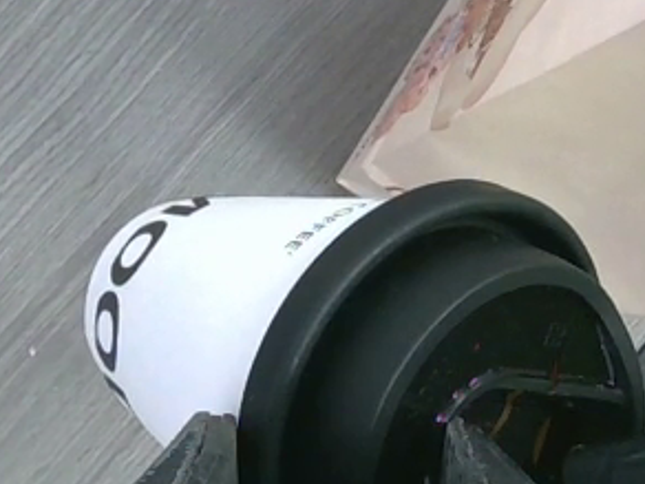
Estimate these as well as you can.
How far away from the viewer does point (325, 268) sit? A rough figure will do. Around 138 mm.
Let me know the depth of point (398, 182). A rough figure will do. Around 338 mm.
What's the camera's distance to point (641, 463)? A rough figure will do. Around 148 mm.
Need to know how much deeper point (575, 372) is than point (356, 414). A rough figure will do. Around 28 mm.
